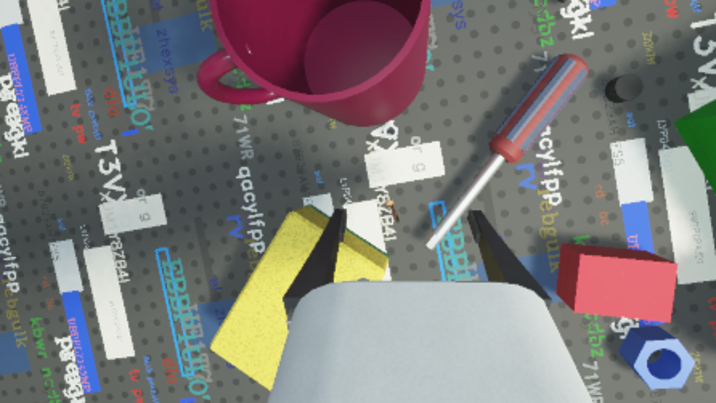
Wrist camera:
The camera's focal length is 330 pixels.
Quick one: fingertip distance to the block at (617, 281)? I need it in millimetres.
143 millimetres
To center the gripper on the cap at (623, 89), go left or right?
Right
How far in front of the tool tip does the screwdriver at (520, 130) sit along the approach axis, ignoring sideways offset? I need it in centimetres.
6.0 centimetres
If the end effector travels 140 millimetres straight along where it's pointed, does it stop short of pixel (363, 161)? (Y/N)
N
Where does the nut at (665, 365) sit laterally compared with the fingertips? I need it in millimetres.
Right by 177 millimetres
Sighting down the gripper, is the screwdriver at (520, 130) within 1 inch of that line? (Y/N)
N
